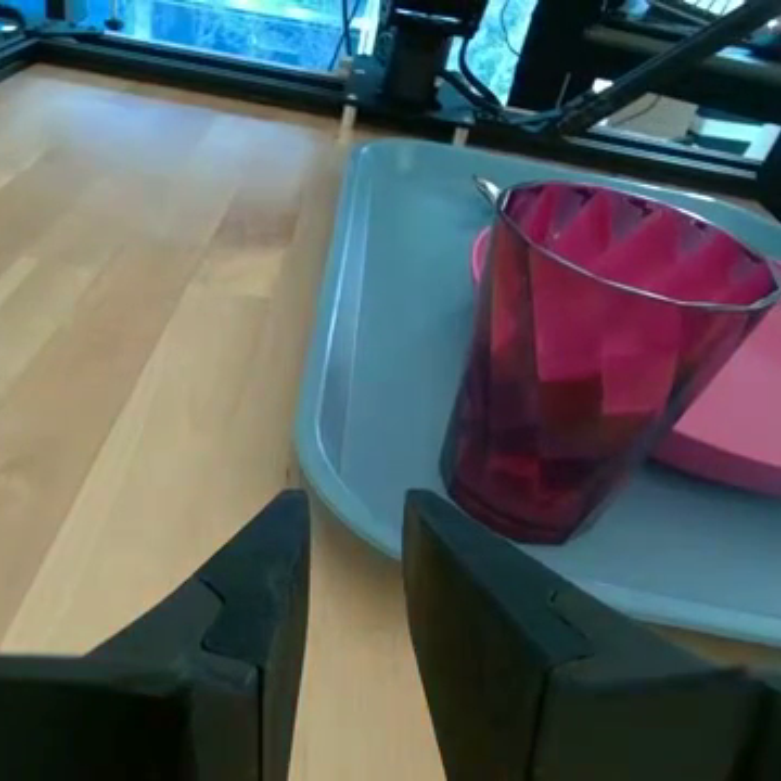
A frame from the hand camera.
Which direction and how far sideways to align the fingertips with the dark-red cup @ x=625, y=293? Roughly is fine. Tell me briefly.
3 inches to the right.
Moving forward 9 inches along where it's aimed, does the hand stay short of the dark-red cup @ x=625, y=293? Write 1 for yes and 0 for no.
0
